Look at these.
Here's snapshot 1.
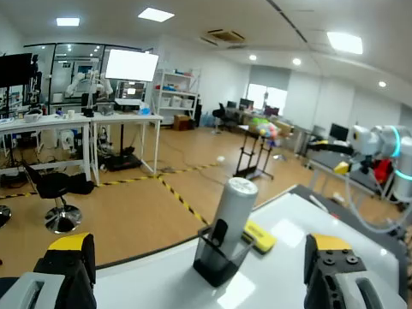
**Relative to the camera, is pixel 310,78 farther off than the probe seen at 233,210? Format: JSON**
{"answer": true}

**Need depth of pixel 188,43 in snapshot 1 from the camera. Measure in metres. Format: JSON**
{"answer_m": 4.39}

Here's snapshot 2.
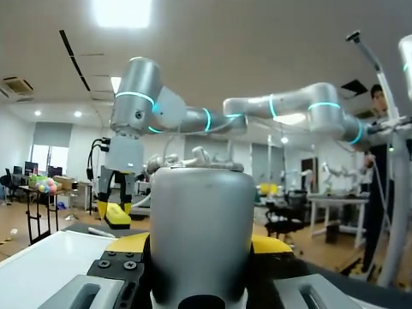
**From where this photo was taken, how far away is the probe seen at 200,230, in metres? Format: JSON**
{"answer_m": 0.07}

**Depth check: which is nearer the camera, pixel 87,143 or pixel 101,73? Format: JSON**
{"answer": "pixel 101,73"}

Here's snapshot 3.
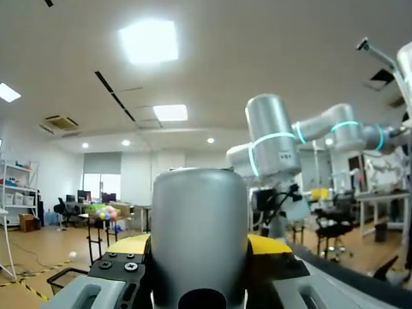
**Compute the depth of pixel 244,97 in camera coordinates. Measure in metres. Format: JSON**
{"answer_m": 3.03}

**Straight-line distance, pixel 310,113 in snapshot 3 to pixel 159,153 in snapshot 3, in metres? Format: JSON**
{"answer_m": 4.11}

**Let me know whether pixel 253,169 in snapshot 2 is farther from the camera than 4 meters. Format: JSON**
{"answer": true}

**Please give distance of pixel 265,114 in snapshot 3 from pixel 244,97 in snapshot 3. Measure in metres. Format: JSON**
{"answer_m": 2.86}

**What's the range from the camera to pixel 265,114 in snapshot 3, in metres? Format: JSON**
{"answer_m": 0.37}

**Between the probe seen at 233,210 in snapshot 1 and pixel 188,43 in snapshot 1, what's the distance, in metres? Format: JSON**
{"answer_m": 5.27}

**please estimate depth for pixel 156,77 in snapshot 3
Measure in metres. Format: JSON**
{"answer_m": 2.37}

